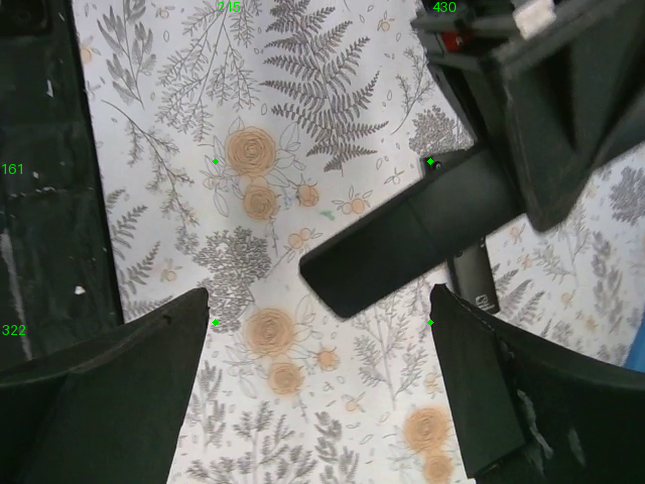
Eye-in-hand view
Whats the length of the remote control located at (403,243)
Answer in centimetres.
I make the remote control located at (403,243) about 9 centimetres.
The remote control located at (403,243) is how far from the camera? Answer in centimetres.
17 centimetres.
